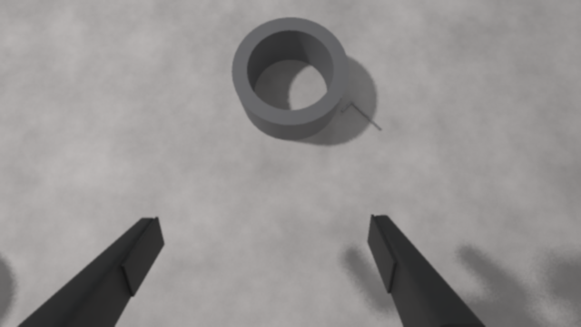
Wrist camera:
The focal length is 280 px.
Query: Tell me how far into the scene the hex key located at (362,113) sits, measured from the camera. (in centimetres) Round it.
Result: Around 28 cm.
Query: Please report the distance between the lens and the point at (204,253). (in centimetres) Round it.
Result: 26 cm, roughly.
Query: Need depth of the point at (344,44) from the camera. (in centimetres) Round it.
Result: I'd estimate 30 cm.
Query: Depth of the point at (311,110) from the viewer, in centimetres? Round it.
Result: Roughly 24 cm.
Query: How far is the point at (75,220) from where the picture was taken, in centimetres? Round it.
Result: About 27 cm.
Query: How far apart, point to point, are the hex key located at (362,113) and the point at (344,44), in centimetres? Round it.
Result: roughly 8 cm
Query: How far is the point at (568,216) from where the picture was taken, in centimetres? Round it.
Result: Around 26 cm.
Query: What is the depth value of the point at (165,95), in centimetres? Round it.
Result: Looks like 29 cm.
